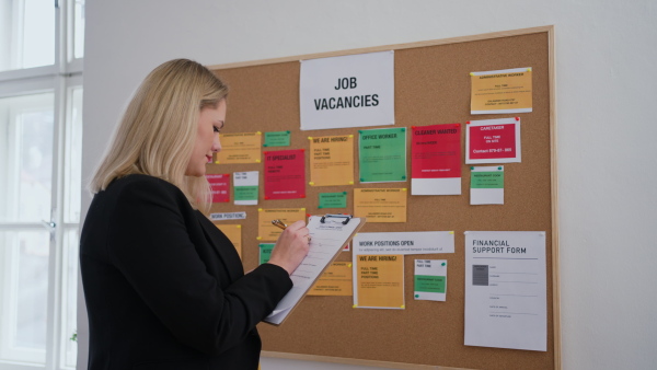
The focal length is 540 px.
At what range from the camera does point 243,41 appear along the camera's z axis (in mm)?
2197

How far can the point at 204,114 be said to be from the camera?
3.75 ft

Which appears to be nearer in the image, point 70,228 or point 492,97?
point 492,97

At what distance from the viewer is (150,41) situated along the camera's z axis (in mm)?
2363

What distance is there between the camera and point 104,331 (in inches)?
39.0

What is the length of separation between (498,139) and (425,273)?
51 cm

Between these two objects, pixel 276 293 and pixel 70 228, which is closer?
pixel 276 293

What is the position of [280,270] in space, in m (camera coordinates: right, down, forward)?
(-0.10, 0.18, 1.11)

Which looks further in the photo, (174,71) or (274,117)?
(274,117)

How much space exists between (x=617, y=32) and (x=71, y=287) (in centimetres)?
266

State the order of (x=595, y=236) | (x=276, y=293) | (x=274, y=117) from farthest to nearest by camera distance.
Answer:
(x=274, y=117), (x=595, y=236), (x=276, y=293)

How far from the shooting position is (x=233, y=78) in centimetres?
217

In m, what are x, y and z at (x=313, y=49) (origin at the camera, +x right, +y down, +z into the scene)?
(-0.06, -0.53, 2.08)

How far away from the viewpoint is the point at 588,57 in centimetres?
172

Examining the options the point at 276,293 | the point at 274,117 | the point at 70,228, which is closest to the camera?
the point at 276,293

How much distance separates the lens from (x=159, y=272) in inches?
35.9

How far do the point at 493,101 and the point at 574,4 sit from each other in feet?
1.31

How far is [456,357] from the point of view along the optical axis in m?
1.79

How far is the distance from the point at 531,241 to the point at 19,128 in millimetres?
2731

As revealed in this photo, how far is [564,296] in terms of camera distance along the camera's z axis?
5.61 ft

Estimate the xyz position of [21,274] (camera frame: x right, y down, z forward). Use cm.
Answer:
(-166, 48, 290)

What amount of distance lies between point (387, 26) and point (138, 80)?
1135 millimetres

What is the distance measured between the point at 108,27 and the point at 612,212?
7.21ft
